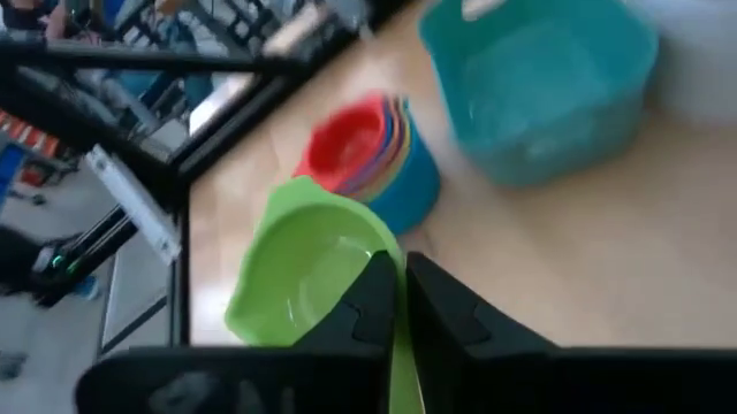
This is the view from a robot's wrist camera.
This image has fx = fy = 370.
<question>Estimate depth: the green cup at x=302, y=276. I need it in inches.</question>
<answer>4.8 in</answer>
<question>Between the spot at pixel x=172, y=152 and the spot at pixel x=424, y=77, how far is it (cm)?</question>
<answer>34.7 cm</answer>
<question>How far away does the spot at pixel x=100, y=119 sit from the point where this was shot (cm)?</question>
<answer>39.5 cm</answer>
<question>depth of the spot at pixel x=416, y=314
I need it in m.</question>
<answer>0.087 m</answer>
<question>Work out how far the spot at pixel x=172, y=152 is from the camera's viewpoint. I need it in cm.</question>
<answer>48.5 cm</answer>
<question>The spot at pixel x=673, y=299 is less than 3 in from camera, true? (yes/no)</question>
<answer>no</answer>
